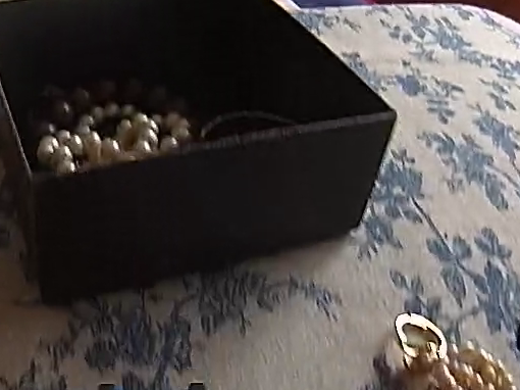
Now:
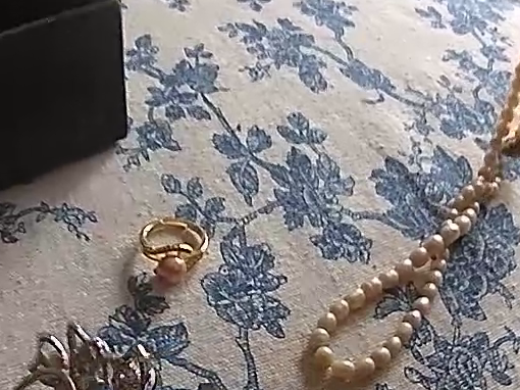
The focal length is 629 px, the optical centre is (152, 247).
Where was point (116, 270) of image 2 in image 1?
[363, 350]
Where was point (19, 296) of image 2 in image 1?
[282, 363]
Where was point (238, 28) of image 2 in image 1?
[432, 138]
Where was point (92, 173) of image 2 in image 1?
[330, 257]
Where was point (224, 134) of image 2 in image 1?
[435, 239]
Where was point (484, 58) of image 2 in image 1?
out of view
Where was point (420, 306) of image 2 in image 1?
out of view
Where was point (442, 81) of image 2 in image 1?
out of view
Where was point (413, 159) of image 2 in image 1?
out of view
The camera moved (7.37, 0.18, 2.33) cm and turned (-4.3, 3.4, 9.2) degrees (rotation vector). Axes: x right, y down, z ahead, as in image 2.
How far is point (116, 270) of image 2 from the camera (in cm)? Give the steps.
Same point in image 1: (363, 350)
Lens distortion: too large to triangulate
Estimated depth ≈ 18.6 cm
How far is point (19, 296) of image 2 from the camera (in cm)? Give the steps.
Same point in image 1: (282, 363)
Lens distortion: small
Corrected for the turn = (282, 363) rotated by (4.3, -3.4, -9.2) degrees = (255, 295)
Disparity in x = 255 − 19 = 236 px
Pixels from centre = 255 − 152 = 103 px
Depth = (focal length × move right − pixels from centre × move ahead) ÷ disparity = (629 × 7.37 − 103 × 2.33) ÷ 236 = (4635.73 − 239.99) ÷ 236 = 4395.74 ÷ 236 = 18.6 cm
